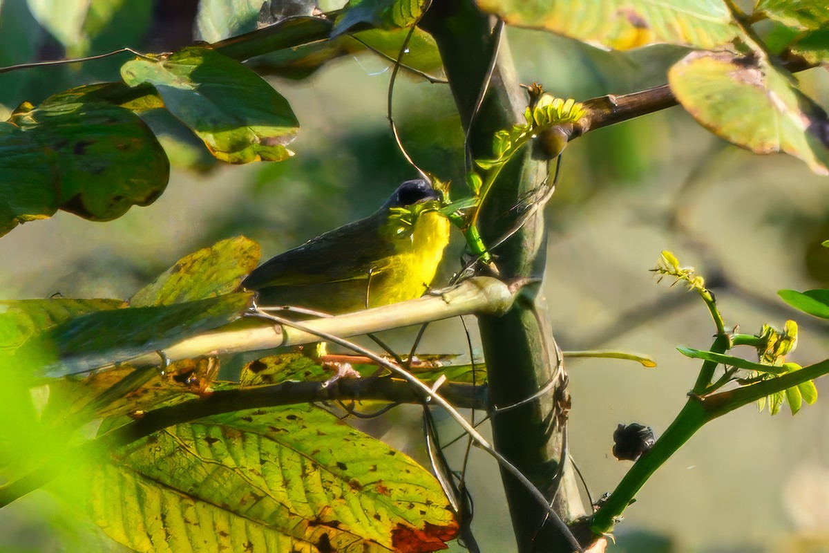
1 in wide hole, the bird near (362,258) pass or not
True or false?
false
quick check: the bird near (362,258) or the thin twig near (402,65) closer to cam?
the thin twig
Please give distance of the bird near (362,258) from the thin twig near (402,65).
6.0 in
